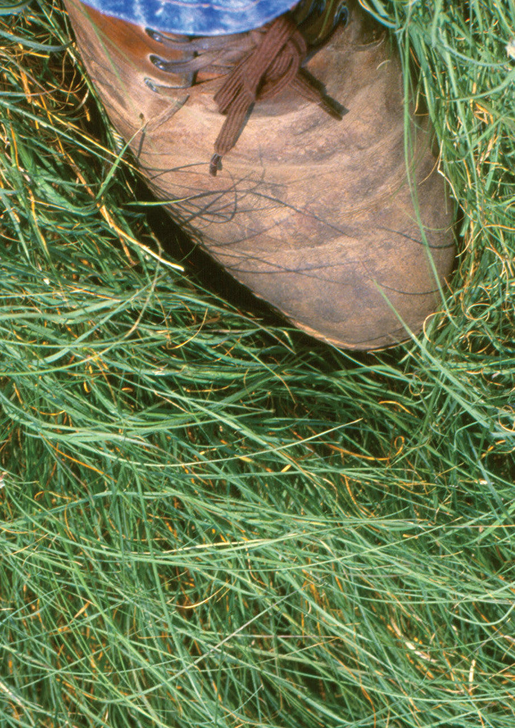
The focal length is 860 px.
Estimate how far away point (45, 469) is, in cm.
33.1
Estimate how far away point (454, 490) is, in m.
0.323
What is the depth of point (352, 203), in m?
0.295
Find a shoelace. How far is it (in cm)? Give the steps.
Position in the image: (246, 73)
Opposite edges: (151, 61), (308, 75)
Apparent size = √((308 - 151)² + (75 - 61)²) = 158 px
Real size ≈ 4.8 cm
Distance from the camera = focal length × real size / apparent size = 860 × 4.8 / 158 = 26.1 cm
